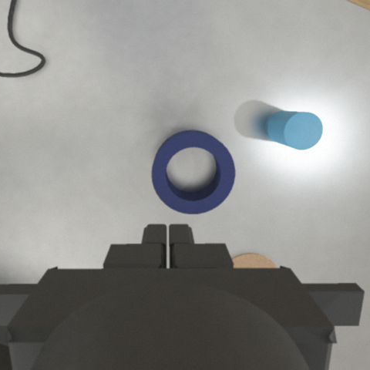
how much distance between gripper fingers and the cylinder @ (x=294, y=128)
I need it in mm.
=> 295 millimetres
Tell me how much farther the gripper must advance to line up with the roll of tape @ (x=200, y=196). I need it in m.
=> 0.296 metres
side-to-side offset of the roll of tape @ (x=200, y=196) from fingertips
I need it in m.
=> Right 0.049 metres
